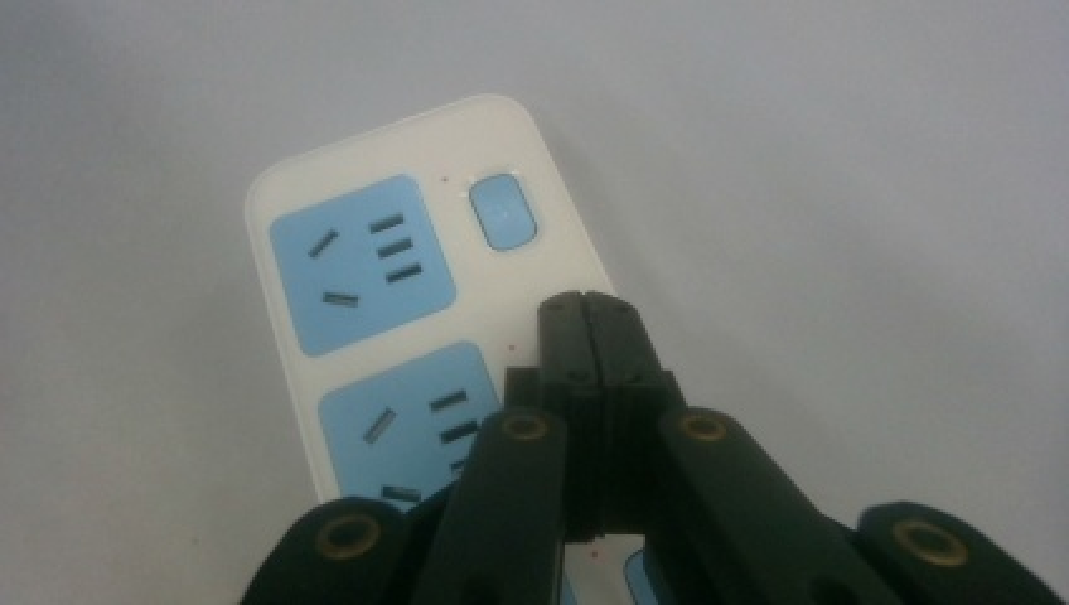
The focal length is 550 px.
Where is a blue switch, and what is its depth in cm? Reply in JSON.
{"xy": [502, 213], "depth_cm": 12.3}
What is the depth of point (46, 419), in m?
0.138
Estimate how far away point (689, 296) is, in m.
0.148
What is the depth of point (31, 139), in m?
0.161
